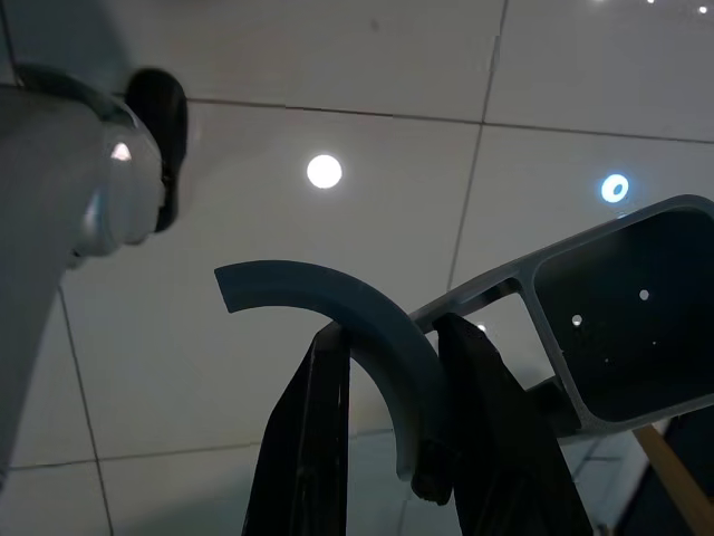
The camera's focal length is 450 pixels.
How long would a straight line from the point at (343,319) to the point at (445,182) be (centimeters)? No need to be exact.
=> 65 cm
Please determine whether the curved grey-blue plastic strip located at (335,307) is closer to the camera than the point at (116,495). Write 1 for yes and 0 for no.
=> 1
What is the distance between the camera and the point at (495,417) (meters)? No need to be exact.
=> 0.07 m
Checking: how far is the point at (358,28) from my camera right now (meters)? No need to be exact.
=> 0.61 m
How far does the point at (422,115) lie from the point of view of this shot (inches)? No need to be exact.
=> 26 in
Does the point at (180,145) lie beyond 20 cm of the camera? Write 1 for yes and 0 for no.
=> 1
